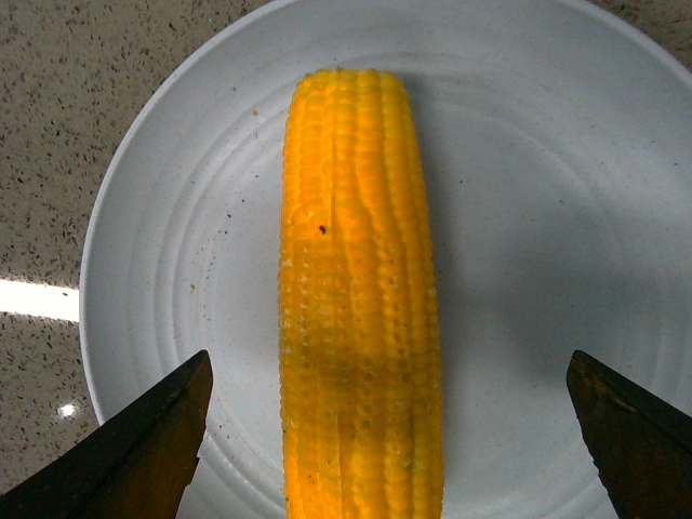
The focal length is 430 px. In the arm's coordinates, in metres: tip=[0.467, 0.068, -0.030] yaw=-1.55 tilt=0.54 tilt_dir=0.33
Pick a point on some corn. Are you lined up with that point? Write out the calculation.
Corn: pixel (359, 341)
Where the gripper would land: (384, 350)
Offset right in the picture ≈ -0.007 m
Offset up in the picture ≈ 0.003 m
Picture right, in the arm's axes = (cos(yaw), sin(yaw)) = (cos(-1.55), sin(-1.55)) = (0.021, -1.000)
Picture up, in the arm's axes = (-sin(yaw), cos(yaw)) = (1.000, 0.021)
Move = offset right × picture right + offset up × picture up = -0.007 × (0.021, -1.000) + 0.003 × (1.000, 0.021) = (0.003, 0.007) m
New position = tip + move = (0.467, 0.068) + (0.003, 0.007) = (0.470, 0.075) m
Distance to move = √(0.003² + 0.007²) = 0.008 m
Lined up (within 0.02 m)? 0.008 < 0.02, so yes
